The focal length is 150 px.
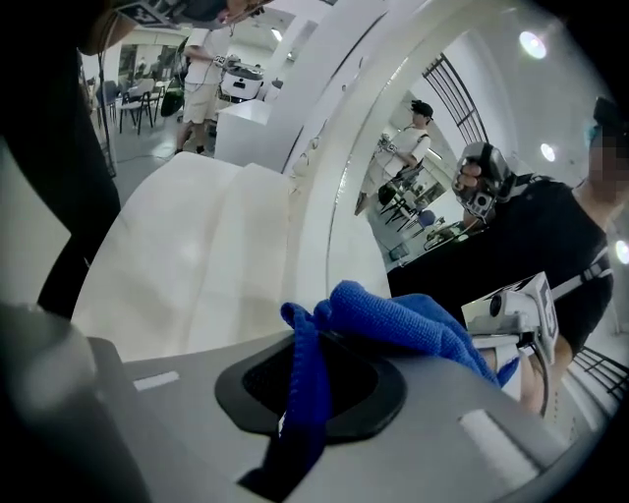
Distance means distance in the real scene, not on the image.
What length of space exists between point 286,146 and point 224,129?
19.24 inches

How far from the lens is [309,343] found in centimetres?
8.8

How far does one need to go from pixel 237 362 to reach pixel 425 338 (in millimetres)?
94

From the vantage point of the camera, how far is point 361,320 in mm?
76

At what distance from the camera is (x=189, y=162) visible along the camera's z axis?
0.332m

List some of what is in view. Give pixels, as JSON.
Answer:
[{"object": "cloth", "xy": [393, 319]}, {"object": "glass", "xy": [462, 217]}]

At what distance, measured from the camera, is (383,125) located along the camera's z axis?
0.509 feet

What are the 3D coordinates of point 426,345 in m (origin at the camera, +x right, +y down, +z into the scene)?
(0.058, 0.047, 0.059)

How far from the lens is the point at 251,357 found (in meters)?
0.064

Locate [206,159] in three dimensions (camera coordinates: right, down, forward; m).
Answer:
(-0.348, -0.311, 0.375)

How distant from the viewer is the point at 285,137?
0.903 metres

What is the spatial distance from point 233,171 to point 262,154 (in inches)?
31.73

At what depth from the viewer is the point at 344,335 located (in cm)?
8.6

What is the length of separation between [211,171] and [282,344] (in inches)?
19.71

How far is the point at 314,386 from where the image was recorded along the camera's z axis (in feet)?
0.261
